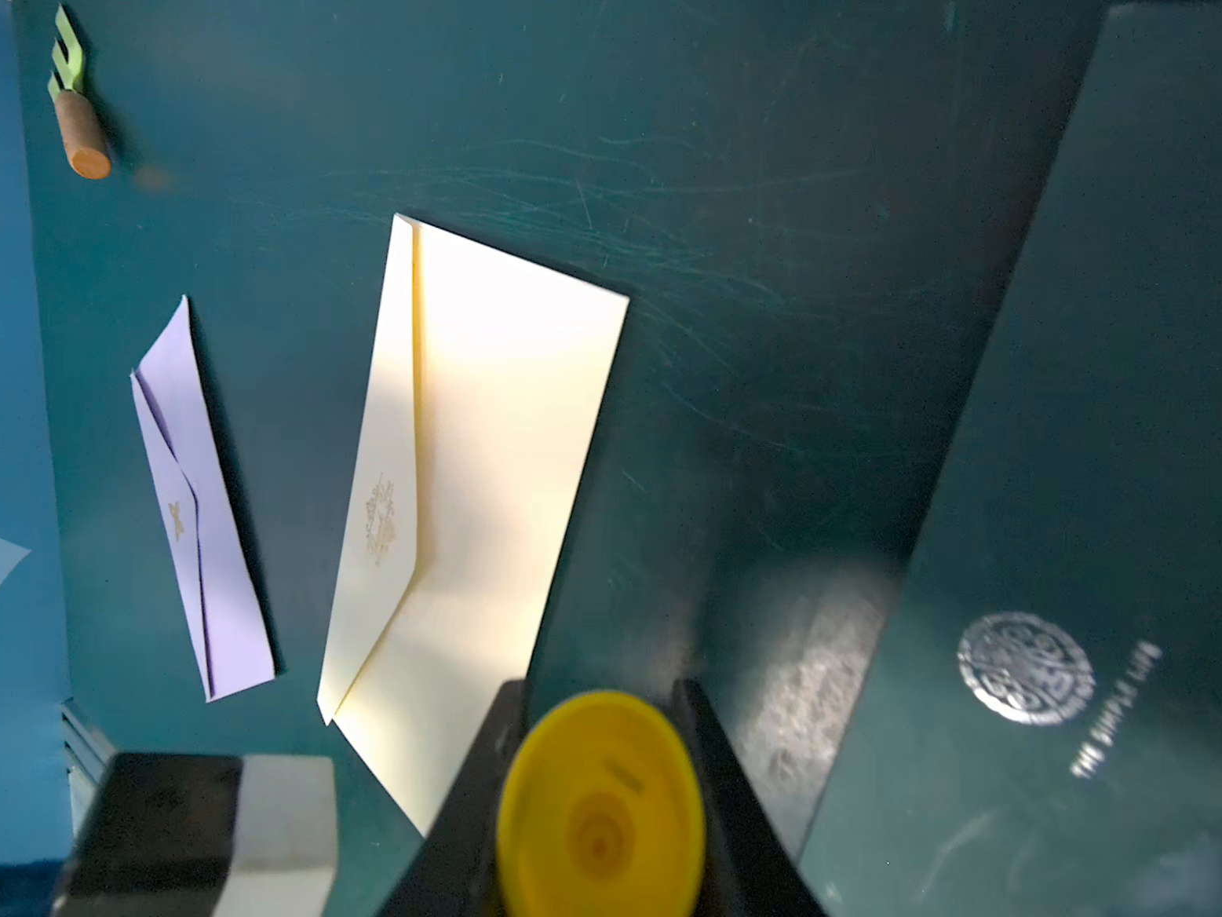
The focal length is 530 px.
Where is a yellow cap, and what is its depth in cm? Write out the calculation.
Location: (600, 807)
Edge pixels: (500, 804), (701, 804)
Size in the image = 701 - 500 = 201 px
Physical size: about 2.5 cm
Depth = focal length * physical size / size in the image = 530 * 2.5 / 201 = 6.6 cm
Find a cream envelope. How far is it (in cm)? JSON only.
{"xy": [496, 339], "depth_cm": 18.1}
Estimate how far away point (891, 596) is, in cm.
11.9
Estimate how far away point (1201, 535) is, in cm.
9.1
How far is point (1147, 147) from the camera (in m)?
0.092
